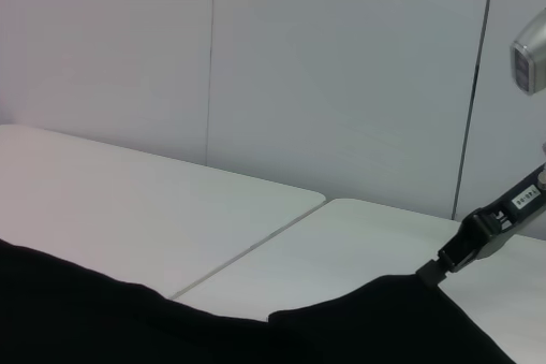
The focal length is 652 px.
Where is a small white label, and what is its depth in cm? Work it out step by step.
Position in the image: (526, 198)
Edges: (515, 205), (536, 188)
Span in the image = √((536 - 515)² + (205 - 188)²) = 27 px
Real span ≈ 2.2 cm
Depth = focal length · real span / span in the image = 652 · 2.2 / 27 = 53.1 cm
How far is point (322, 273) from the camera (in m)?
0.65
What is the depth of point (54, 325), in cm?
49.8
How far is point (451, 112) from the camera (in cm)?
84.2
